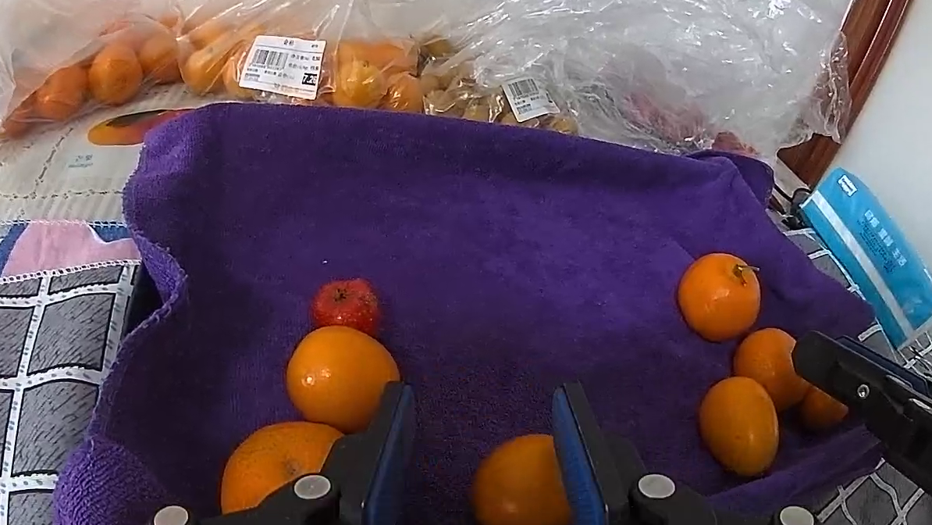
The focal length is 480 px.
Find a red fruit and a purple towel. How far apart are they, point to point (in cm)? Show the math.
Red fruit: at (341, 304), depth ≈ 15.1 cm
Purple towel: at (523, 262), depth ≈ 22.1 cm
Difference in the image plane ≈ 6.6 cm
Depth difference = 22.1 − 15.1 = 7.0 cm
Total distance = √(difference in the image plane² + depth difference²) = √(6.6² + 7.0²) = 9.6 cm
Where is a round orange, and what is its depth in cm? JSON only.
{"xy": [285, 452], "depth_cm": 10.1}
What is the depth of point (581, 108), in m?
0.302
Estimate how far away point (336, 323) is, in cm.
14.8
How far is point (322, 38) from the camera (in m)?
0.252
